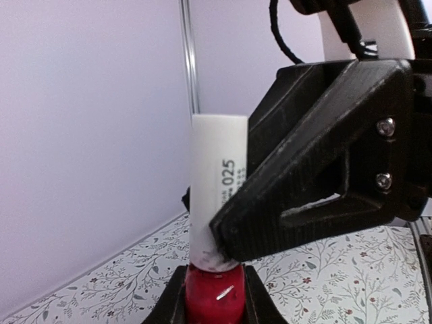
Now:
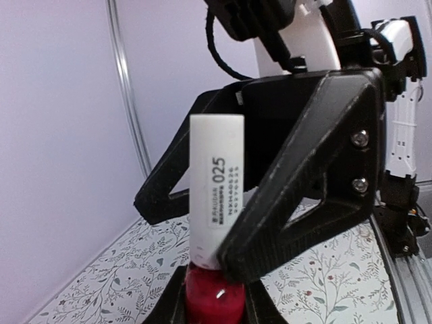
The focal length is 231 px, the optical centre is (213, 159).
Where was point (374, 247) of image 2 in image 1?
[418, 276]
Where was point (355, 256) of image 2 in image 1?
[398, 282]
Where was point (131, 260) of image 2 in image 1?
[174, 251]
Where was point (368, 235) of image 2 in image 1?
[414, 263]
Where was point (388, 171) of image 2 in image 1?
out of view
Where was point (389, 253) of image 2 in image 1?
[430, 284]
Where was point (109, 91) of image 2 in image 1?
[175, 81]
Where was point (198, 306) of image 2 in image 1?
on the gripper
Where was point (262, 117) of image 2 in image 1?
moved
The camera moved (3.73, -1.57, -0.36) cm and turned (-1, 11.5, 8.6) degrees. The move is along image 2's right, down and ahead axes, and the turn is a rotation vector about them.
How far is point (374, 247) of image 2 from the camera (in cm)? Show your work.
Match in image 1: (418, 276)
Lens distortion: too large to triangulate
Depth ≈ 38.7 cm
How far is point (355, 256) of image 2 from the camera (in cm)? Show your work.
Match in image 1: (398, 282)
Lens distortion: too large to triangulate
Depth ≈ 38.5 cm
